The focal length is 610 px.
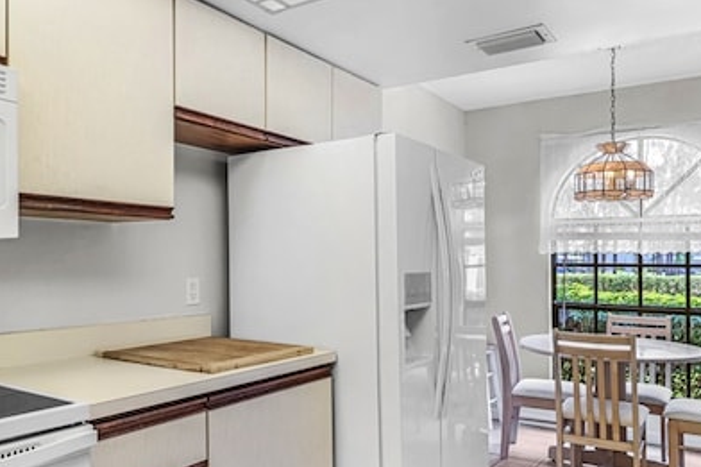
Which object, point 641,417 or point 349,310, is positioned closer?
point 349,310

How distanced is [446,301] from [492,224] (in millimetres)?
2760

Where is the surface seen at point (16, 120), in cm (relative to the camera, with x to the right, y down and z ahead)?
(-84, -28, 154)

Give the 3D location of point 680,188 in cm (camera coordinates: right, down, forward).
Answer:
(231, -30, 445)

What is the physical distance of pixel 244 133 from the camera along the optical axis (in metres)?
2.29

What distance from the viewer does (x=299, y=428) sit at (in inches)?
81.3

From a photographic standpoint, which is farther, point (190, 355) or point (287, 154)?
point (287, 154)

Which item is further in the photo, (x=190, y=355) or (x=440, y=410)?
(x=440, y=410)

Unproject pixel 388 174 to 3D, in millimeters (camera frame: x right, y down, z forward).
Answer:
(132, -203, 2186)

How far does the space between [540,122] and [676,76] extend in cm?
95

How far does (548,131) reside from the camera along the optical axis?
16.2 feet

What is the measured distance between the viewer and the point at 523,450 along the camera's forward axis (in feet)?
13.6

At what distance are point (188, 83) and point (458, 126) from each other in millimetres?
3463

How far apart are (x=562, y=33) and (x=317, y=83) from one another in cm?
102

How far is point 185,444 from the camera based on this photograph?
1.64 meters

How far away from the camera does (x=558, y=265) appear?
16.2ft

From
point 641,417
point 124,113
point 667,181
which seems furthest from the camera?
point 667,181

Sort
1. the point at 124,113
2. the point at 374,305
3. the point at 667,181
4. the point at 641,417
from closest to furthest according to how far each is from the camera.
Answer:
the point at 124,113 < the point at 374,305 < the point at 641,417 < the point at 667,181

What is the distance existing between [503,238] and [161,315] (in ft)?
11.1

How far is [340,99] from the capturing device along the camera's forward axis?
289 cm

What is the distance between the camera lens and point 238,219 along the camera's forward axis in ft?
8.25

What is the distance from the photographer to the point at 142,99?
1.91 m

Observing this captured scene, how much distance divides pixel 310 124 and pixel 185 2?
741 millimetres
